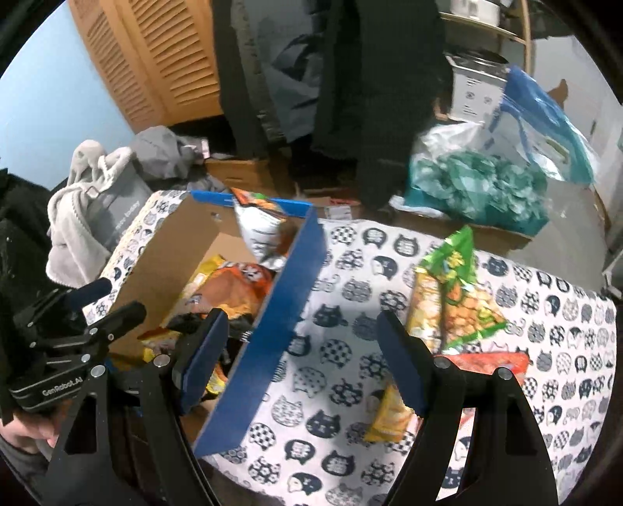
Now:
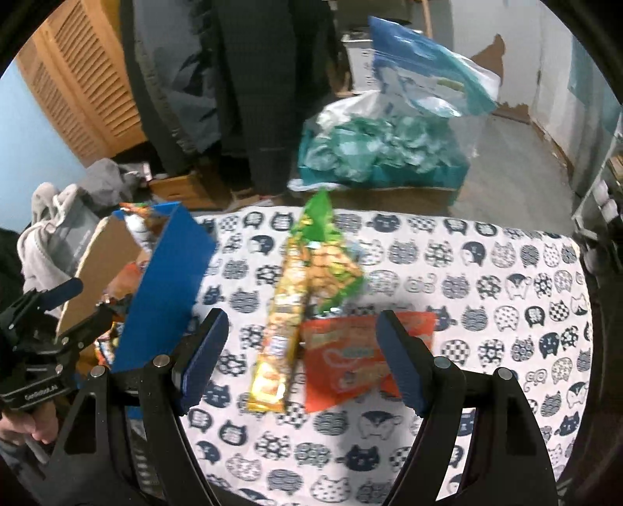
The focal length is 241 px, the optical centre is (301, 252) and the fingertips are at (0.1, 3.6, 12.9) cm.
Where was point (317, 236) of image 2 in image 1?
[466, 276]
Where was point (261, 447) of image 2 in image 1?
[366, 475]
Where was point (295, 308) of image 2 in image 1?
[428, 342]
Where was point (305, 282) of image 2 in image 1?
[438, 317]
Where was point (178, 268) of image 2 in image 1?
[294, 278]
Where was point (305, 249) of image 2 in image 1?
[459, 289]
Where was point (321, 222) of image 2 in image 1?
[469, 263]
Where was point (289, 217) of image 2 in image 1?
[413, 243]
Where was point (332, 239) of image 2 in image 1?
[474, 281]
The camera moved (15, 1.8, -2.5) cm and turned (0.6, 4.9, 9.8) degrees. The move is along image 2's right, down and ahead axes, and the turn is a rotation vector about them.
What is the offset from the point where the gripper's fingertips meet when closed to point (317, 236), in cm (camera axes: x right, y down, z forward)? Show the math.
Match in image 1: (466, 276)
Lens distortion: too large to triangulate
Depth ≈ 26.5 cm
Right of the camera = (x - centre x) * depth / focal length = (317 - 301) * 26.5 / 241 = 1.8 cm
Down from the camera = (y - centre y) * depth / focal length = (236 - 252) * 26.5 / 241 = -1.8 cm
From the fingertips = (right, down, depth) - fingertips = (1.8, -1.8, 26.5) - (0.1, 3.6, 12.9) = (1.7, -5.4, 13.6) cm
Between the fingers? no
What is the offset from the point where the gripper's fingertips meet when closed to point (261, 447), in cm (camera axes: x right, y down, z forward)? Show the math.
Match in image 1: (366, 475)
Lens distortion: too large to triangulate
Depth ≈ 20.8 cm
Right of the camera ≈ -4.7 cm
Down from the camera ≈ 22.8 cm
From the fingertips = (right, down, depth) - fingertips = (-4.7, 22.8, 20.8) - (0.1, 3.6, 12.9) = (-4.8, 19.2, 7.9) cm
Between the fingers? no
